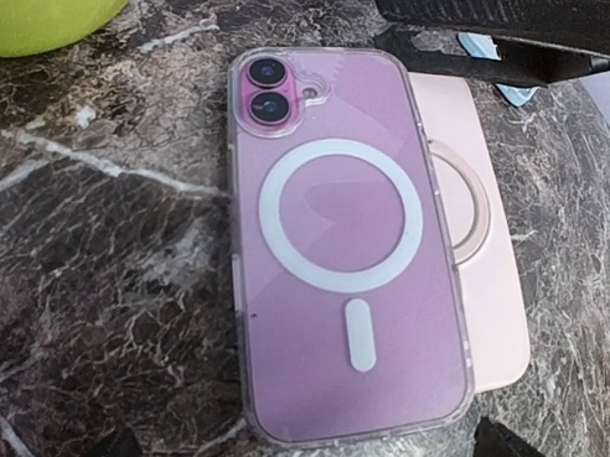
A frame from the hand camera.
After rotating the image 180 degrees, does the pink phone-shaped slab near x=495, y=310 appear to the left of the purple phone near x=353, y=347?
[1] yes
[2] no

[1]

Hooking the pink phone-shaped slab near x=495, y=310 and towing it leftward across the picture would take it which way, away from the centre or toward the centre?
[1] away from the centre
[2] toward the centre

[2]

